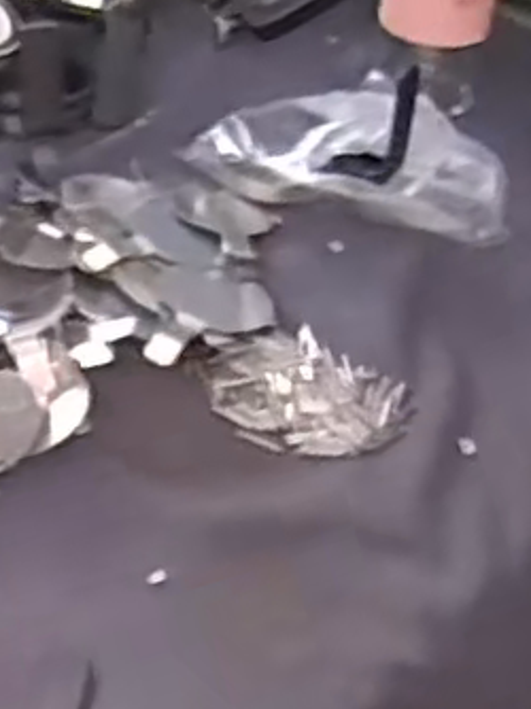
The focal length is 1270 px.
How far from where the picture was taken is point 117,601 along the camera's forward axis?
18.87 inches

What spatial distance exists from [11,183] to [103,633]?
10.53 inches

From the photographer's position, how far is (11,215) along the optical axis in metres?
0.649

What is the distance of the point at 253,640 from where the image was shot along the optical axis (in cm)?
46.8

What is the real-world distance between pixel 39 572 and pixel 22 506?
0.097 ft

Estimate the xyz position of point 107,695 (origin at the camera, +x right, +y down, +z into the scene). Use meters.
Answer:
(-0.055, 0.116, 0.456)

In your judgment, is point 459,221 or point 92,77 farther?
point 92,77

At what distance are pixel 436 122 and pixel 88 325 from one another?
0.791 feet

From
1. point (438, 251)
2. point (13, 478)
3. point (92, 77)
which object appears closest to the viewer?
point (13, 478)

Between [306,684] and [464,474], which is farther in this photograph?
[464,474]

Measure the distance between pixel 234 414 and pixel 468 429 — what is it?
101 millimetres

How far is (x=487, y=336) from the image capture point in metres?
0.604

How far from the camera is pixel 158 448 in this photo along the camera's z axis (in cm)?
52.8

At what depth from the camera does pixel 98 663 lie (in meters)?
0.464

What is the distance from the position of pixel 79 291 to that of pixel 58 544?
5.54 inches

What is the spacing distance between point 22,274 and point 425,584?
23.0cm

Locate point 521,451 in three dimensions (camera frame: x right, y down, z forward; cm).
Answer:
(10.8, 4.0, 55.1)

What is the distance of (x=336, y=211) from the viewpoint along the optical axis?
66.9cm

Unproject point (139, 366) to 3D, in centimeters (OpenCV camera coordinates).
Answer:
(-5.5, 0.5, 56.0)

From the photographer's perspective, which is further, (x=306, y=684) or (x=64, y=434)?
(x=64, y=434)

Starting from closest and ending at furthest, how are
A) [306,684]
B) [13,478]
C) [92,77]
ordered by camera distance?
1. [306,684]
2. [13,478]
3. [92,77]

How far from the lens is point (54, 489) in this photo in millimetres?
509

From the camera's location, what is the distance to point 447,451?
1.809ft
